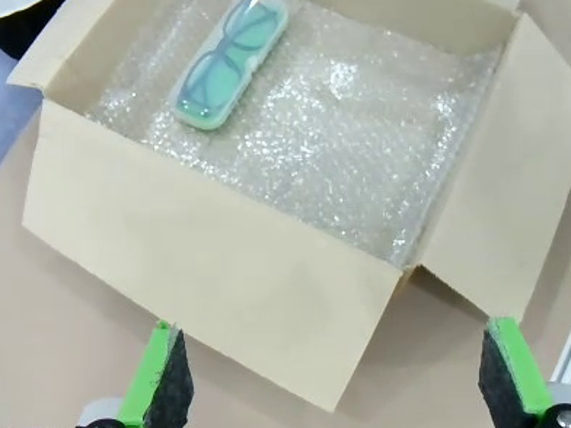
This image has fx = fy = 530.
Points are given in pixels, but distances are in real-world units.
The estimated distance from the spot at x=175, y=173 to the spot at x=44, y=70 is eight inches.
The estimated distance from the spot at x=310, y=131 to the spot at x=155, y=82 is seven inches.
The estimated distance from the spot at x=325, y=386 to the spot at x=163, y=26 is sixteen inches.
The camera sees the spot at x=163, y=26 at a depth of twenty-one inches.
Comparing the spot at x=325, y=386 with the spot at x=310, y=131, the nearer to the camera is the spot at x=325, y=386.
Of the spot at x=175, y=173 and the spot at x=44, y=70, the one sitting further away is the spot at x=44, y=70.
